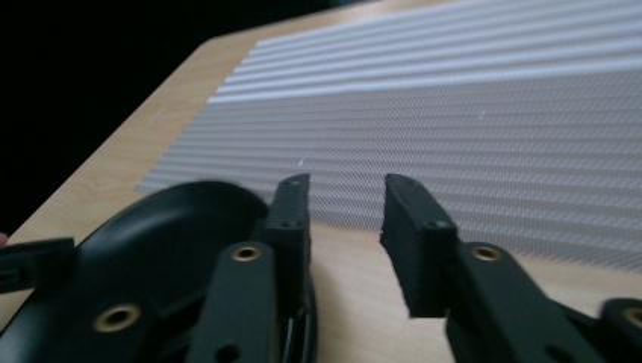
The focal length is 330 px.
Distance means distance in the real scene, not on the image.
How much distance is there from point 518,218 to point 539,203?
0.047 feet

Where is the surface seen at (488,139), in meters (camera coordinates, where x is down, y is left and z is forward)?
(-0.027, -0.111, 0.217)

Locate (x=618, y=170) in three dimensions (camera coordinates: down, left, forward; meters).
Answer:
(-0.006, -0.156, 0.172)

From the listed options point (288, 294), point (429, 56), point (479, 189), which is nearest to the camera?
point (288, 294)

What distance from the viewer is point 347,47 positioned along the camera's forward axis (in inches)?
14.76

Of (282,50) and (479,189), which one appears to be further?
(282,50)

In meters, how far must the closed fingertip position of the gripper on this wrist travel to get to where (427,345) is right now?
0.10

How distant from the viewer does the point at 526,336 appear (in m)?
0.05

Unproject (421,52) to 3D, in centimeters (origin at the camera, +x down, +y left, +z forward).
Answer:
(-12.2, -9.6, 31.0)

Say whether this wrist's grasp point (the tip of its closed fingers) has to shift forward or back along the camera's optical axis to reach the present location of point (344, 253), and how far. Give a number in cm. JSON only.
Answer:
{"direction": "forward", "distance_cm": 9.5}

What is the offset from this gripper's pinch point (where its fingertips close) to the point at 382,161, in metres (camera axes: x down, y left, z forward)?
(-0.021, -0.037, 0.130)

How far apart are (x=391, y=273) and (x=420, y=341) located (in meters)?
0.04

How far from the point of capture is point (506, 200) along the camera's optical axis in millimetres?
186

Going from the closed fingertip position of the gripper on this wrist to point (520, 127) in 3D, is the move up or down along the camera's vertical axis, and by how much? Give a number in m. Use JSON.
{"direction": "up", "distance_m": 0.041}

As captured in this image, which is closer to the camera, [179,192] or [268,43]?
[179,192]

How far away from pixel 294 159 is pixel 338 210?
0.247 ft

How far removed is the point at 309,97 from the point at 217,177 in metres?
0.12

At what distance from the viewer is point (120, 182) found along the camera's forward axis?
1.277 feet

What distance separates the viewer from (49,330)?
215 millimetres

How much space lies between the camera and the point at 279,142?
1.013 feet

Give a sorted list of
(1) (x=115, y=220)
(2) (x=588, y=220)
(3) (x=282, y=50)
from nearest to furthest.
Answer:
1. (2) (x=588, y=220)
2. (1) (x=115, y=220)
3. (3) (x=282, y=50)

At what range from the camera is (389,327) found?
16.9cm

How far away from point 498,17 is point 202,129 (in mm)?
328

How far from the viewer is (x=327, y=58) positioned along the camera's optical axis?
37.6cm

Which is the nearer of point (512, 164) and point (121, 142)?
point (512, 164)

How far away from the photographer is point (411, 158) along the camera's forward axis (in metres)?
0.23

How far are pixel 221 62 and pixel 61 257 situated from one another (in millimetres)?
366
